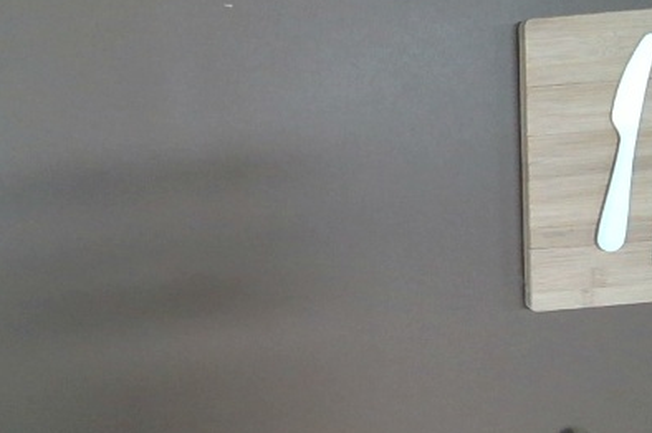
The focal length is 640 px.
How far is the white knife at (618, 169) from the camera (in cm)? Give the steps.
True size ~ 16.8 cm
Edges: (605, 250), (640, 40)
Size in pixels = sqrt((640 - 605)**2 + (250 - 40)**2) = 213 px
Distance from the camera = focal length * true size / size in pixels = 640 * 16.8 / 213 = 50.5 cm
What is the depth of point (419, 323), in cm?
55.4
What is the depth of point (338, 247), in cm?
54.0
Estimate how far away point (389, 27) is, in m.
0.506
